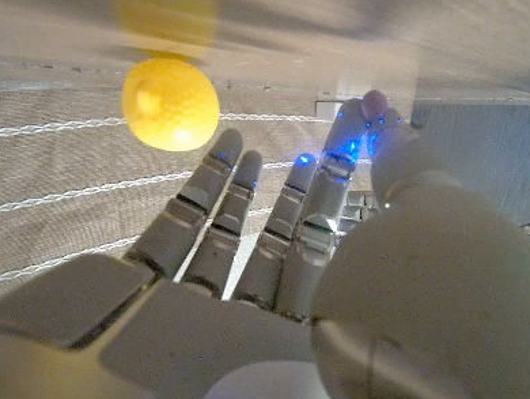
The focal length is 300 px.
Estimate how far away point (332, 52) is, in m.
0.164
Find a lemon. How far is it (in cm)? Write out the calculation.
Pixel: (169, 93)
Edges: (122, 104), (218, 104)
Apparent size = 218 − 122 = 96 px
Actual size ≈ 5.9 cm
Distance from the camera = focal length × actual size ÷ apparent size = 300 × 5.9 ÷ 96 = 18.4 cm
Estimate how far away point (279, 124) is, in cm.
71.9
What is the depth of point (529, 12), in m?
0.093
